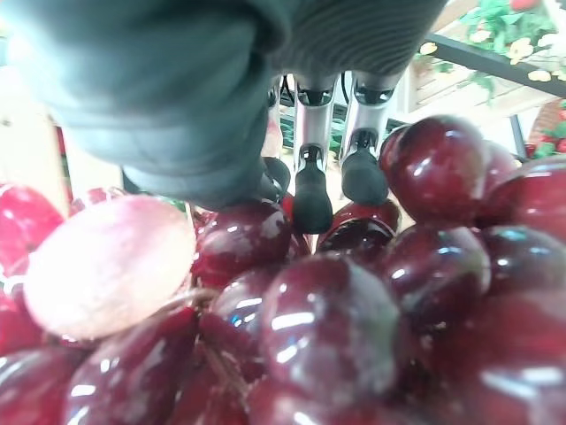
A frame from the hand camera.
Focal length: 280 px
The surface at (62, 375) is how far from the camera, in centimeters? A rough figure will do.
Approx. 6 centimeters

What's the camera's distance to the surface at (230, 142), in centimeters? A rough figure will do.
Approx. 7 centimeters

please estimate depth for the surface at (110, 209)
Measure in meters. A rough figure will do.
Approx. 0.07 meters

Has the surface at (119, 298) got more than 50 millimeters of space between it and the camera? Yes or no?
Yes

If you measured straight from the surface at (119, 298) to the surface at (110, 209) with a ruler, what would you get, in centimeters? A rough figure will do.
Approx. 2 centimeters

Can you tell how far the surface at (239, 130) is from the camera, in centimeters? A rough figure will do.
Approx. 6 centimeters

